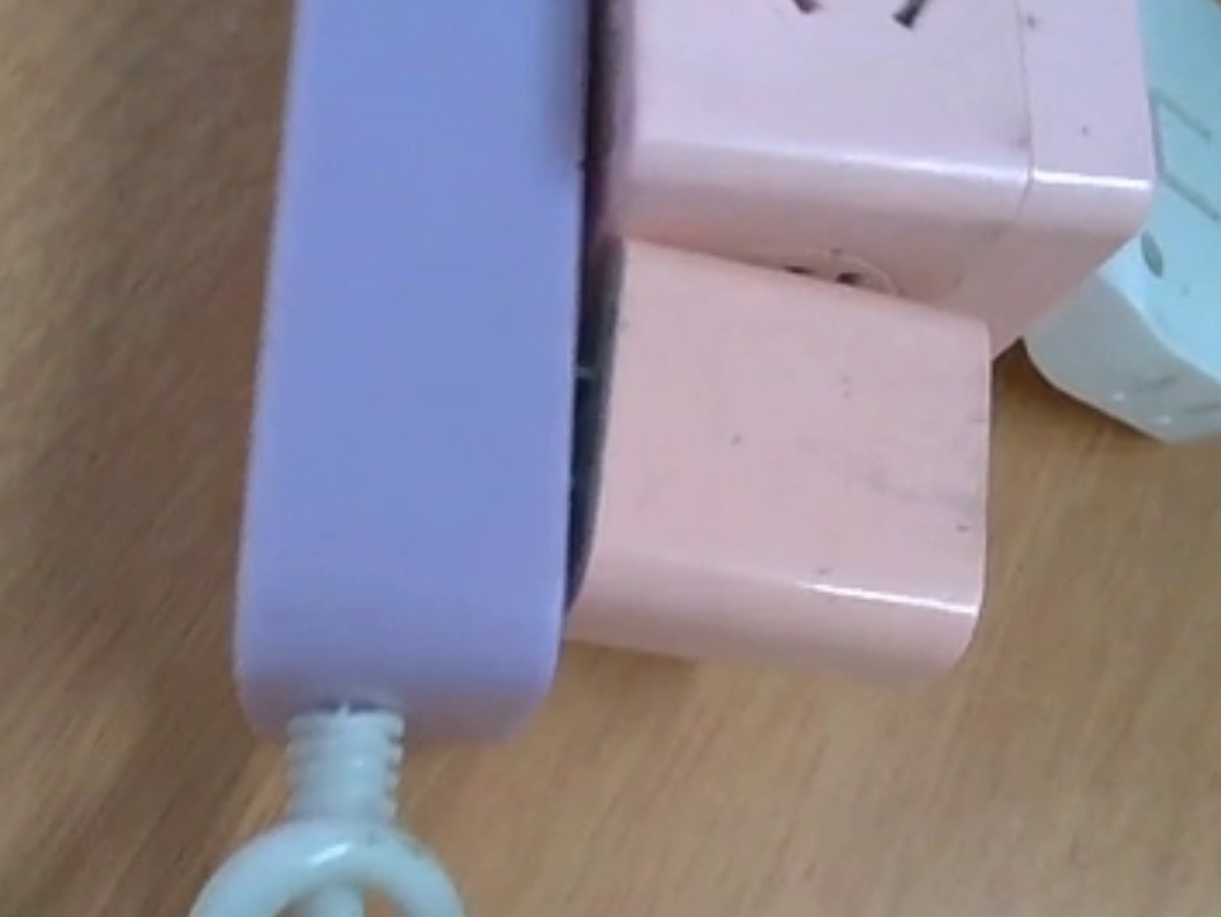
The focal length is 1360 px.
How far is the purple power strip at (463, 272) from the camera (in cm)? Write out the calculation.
Actual span ≈ 3.1 cm
Edge pixels: (271, 263), (579, 278)
Apparent span = √((579 - 271)² + (278 - 263)²) = 308 px
Depth = focal length · actual span / apparent span = 1360 · 3.1 / 308 = 13.7 cm
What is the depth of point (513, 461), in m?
0.13
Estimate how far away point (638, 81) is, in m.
0.14
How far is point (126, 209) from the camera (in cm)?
18.3
